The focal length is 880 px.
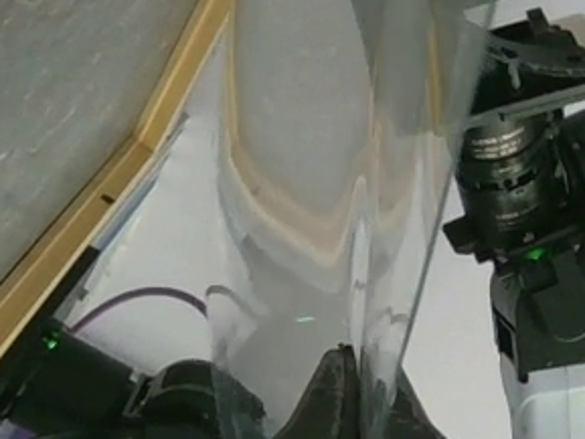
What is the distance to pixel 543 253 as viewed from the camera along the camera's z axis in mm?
505

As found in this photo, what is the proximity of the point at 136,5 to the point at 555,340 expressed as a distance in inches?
12.46

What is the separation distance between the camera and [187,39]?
1.572 feet

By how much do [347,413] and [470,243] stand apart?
1.413 ft

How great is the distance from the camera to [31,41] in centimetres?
22.9

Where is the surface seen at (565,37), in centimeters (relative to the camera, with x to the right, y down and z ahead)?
(14.4, -9.6, 45.3)

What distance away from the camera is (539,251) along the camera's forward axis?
50.4 centimetres

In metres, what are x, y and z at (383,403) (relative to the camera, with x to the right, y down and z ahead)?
(0.012, 0.024, 0.111)

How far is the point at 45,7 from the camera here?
8.86 inches

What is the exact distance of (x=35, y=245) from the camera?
40.5 centimetres

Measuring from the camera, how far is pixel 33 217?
1.204 feet

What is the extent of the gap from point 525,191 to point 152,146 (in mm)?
214

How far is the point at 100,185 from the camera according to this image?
461 millimetres

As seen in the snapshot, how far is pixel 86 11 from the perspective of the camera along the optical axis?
26.3 cm

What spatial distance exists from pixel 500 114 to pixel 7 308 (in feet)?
0.821

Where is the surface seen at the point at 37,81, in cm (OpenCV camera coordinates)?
(-7.1, -3.9, 25.6)
